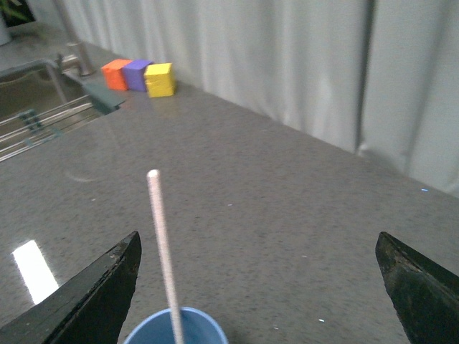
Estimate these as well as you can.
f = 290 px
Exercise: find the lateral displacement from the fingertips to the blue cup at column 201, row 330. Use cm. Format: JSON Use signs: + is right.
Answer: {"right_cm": -3.0}
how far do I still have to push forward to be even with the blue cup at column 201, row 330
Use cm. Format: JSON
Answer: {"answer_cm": 5.6}
